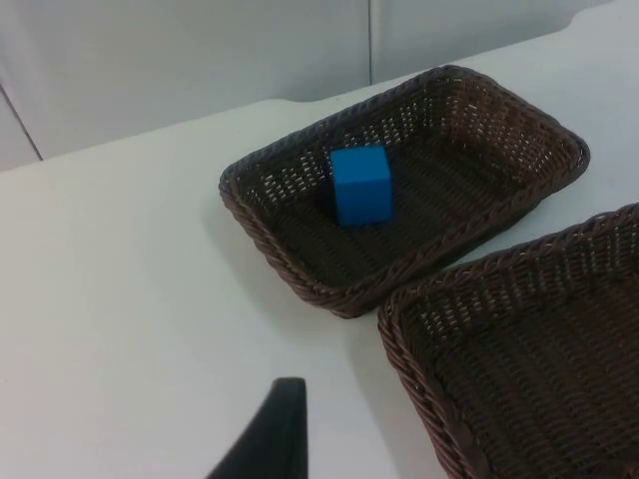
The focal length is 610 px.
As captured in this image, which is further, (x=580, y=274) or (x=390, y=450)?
(x=580, y=274)

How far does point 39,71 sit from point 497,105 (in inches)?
17.65

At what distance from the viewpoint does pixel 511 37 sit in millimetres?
792

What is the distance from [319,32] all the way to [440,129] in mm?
181

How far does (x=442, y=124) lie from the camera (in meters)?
0.63

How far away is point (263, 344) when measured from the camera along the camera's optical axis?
507 mm

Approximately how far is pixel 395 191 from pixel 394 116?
0.259 ft

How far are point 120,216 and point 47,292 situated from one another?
10.4cm

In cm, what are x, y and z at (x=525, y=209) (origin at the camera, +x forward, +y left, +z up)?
(51.0, -16.8, 3.5)

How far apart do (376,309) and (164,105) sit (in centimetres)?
34.8

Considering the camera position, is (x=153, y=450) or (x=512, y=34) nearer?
(x=153, y=450)

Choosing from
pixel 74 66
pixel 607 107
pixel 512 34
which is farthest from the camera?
pixel 512 34

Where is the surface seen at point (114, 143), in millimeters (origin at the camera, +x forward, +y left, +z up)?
(693, 234, 122)

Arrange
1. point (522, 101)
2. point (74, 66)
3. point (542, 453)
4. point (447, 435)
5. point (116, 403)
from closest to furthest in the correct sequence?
point (447, 435)
point (542, 453)
point (116, 403)
point (522, 101)
point (74, 66)

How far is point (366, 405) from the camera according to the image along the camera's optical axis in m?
0.47

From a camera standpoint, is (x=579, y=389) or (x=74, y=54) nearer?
(x=579, y=389)

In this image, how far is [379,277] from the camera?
1.490ft

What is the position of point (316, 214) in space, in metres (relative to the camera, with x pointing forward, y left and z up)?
(0.575, 0.006, 0.035)

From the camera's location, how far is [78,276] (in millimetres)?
569

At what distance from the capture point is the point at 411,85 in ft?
1.99

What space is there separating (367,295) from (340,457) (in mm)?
117

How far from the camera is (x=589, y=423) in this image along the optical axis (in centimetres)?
43.1

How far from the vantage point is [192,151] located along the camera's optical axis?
67.3cm
